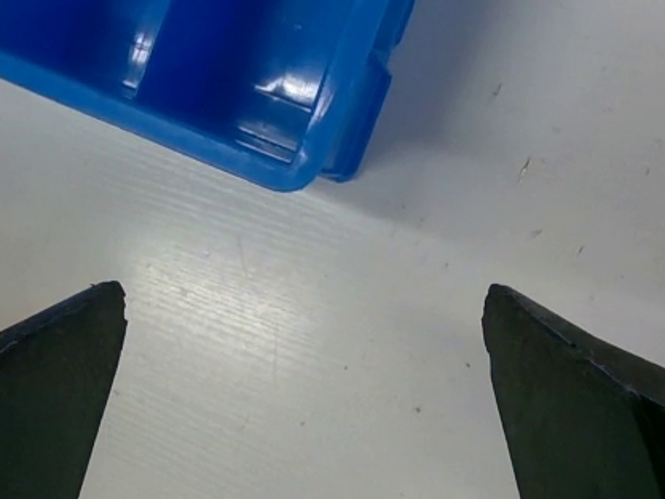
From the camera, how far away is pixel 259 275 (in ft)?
1.036

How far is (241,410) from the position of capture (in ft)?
1.067

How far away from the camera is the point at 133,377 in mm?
340

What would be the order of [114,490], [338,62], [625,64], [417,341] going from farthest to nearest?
[114,490] → [417,341] → [625,64] → [338,62]

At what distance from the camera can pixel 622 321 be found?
275 millimetres

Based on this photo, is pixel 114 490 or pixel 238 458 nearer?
pixel 238 458

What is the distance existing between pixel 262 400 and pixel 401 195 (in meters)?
0.126

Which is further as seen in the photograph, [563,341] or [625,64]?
[625,64]

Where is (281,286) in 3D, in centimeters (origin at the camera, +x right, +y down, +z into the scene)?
(-2.6, 1.8, 31.3)

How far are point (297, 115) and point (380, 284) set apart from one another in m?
0.090

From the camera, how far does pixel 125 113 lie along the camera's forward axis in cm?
23.2

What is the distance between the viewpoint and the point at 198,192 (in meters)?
0.320

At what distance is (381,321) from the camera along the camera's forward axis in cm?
30.2

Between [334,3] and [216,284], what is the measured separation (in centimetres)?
15.0

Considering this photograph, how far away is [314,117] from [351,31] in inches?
1.24

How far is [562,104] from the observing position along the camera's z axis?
27.3 cm

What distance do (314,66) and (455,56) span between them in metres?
0.066

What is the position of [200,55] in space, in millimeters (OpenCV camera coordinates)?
(-60, -89, 281)

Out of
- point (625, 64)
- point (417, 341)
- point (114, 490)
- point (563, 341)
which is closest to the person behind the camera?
point (563, 341)

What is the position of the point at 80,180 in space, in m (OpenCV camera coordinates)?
(-0.137, -0.037, 0.337)

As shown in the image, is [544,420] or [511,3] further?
[511,3]

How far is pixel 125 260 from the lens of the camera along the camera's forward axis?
33.4 centimetres

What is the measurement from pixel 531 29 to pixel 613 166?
0.070m
